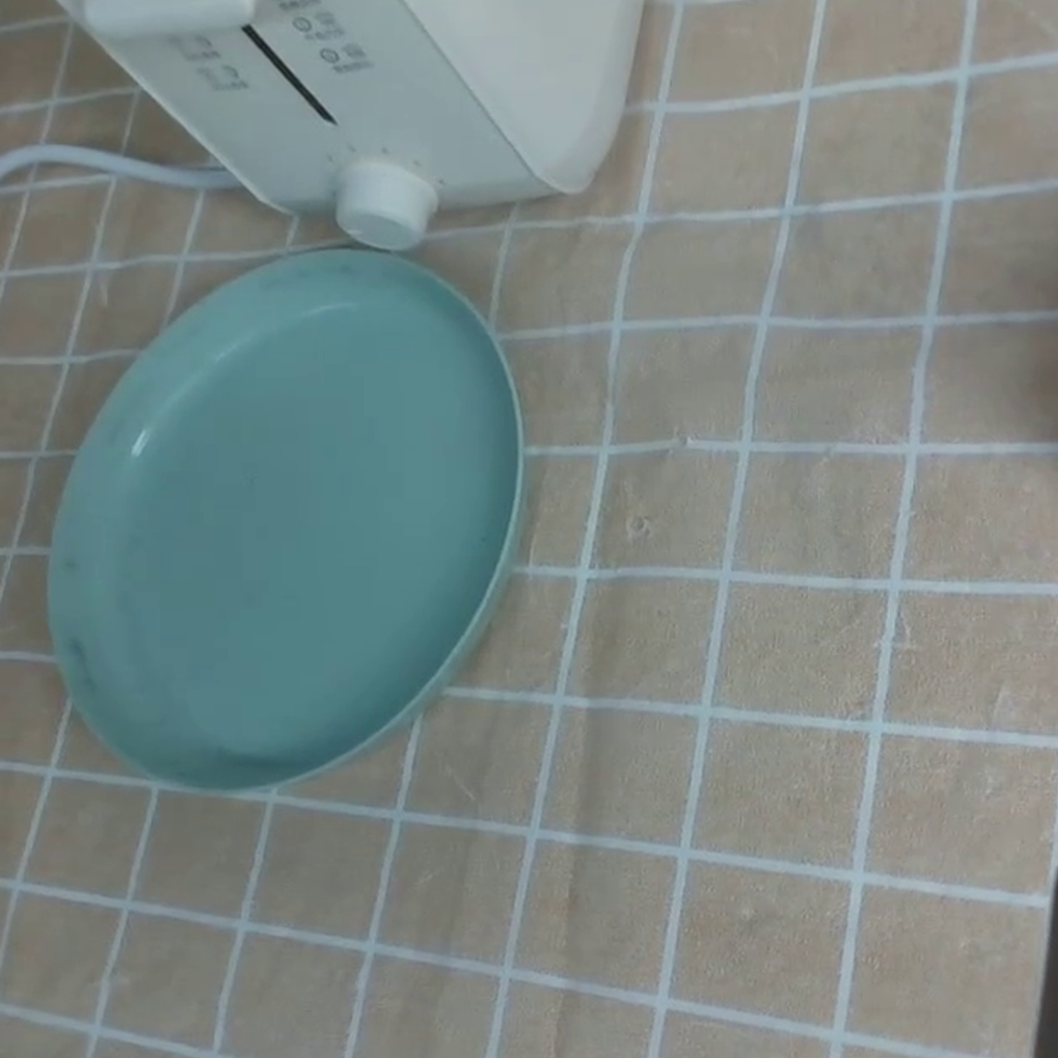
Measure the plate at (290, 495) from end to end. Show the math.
Physical size ≈ 18.5 cm
Edges: (160, 782), (418, 266)
Size in pixels = √((418 - 160)² + (782 - 266)²) = 577 px
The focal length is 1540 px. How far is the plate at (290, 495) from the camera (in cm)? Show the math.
Distance = focal length · physical size / size in pixels = 1540 · 18.5 / 577 = 49.4 cm
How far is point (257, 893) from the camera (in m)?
0.488
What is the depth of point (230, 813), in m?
0.502
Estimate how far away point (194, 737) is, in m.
0.502
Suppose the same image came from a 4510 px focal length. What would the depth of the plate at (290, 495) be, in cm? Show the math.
Distance = focal length · physical size / size in pixels = 4510 · 18.5 / 577 = 144.6 cm
